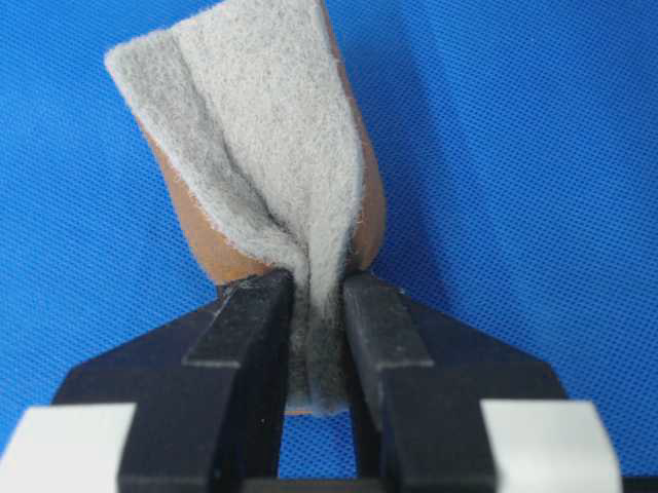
Input: Measure the surface at (314, 22) to the sponge at (258, 135), straight line.
a: 2.9 cm
b: 4.6 cm
c: 1.1 cm
d: 1.8 cm
Output: a
Input: How far is the sponge at (258, 135) from me, looking through this camera?
a: 15.6 cm
b: 30.3 cm
Output: a
Input: What's the distance from my viewpoint to the surface at (370, 300)?
a: 11.5 cm
b: 23.0 cm
c: 46.1 cm
Output: a
